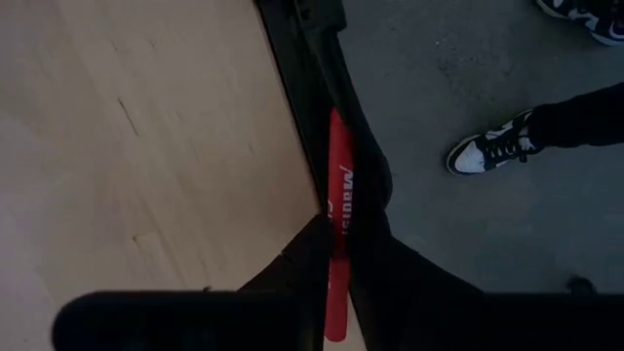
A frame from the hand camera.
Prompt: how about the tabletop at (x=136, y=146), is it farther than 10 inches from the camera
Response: No

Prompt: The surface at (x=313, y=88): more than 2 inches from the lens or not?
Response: Yes

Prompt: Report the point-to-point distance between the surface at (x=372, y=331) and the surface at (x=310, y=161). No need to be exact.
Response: The distance of the surface at (x=372, y=331) from the surface at (x=310, y=161) is about 2 inches.

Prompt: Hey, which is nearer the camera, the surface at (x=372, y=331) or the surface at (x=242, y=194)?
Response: Looking at the surface at (x=372, y=331) and the surface at (x=242, y=194), the camera sits closer to the surface at (x=372, y=331).

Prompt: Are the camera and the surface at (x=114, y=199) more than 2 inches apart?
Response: Yes

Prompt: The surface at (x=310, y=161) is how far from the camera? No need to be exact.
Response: The camera depth at the surface at (x=310, y=161) is 4 inches.

